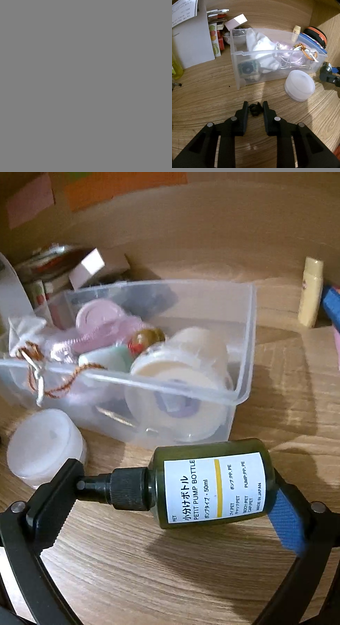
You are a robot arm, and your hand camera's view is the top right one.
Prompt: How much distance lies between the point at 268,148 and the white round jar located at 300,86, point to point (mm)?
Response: Around 115 mm, point to point.

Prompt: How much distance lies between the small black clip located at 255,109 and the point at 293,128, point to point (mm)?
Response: Around 64 mm, point to point.

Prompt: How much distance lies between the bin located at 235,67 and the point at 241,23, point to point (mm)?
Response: Around 199 mm, point to point.

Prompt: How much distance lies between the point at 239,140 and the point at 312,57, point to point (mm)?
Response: Around 193 mm, point to point.

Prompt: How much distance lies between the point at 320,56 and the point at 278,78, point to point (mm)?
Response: Around 133 mm, point to point.

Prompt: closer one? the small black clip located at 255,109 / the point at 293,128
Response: That would be the point at 293,128.

